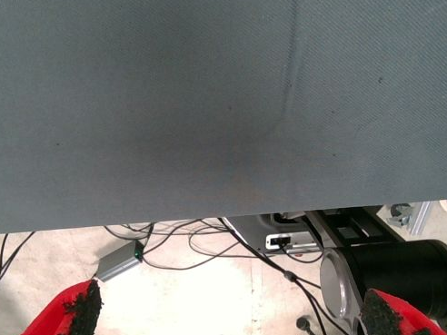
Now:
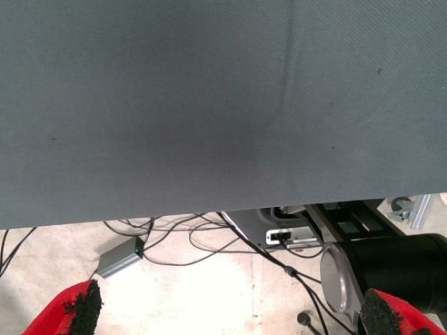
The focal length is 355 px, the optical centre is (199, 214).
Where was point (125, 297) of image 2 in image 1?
[124, 301]
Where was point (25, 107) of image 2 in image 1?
[30, 113]
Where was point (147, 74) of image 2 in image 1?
[151, 82]
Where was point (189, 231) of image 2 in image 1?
[189, 236]
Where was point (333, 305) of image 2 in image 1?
[333, 310]
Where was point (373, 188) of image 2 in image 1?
[374, 194]
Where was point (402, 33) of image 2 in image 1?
[402, 43]
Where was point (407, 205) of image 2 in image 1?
[406, 211]
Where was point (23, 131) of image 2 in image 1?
[27, 136]
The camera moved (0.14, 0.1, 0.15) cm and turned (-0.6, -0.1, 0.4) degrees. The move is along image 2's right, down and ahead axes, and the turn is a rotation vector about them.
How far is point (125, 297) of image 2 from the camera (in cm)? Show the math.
In image 1: (124, 301)
Lens distortion: small
Corrected for the turn = (124, 301) rotated by (0.6, 0.1, -0.4) degrees = (125, 298)
Disparity in y = 298 - 297 = 1 px, too small to triangulate
Estimated depth ≈ 168.1 cm
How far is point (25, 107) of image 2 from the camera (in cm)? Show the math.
In image 1: (30, 113)
Lens distortion: small
Corrected for the turn = (30, 113) rotated by (0.6, 0.1, -0.4) degrees = (30, 110)
Disparity in x = 30 - 25 = 5 px, too small to triangulate
Estimated depth ≈ 18.0 cm
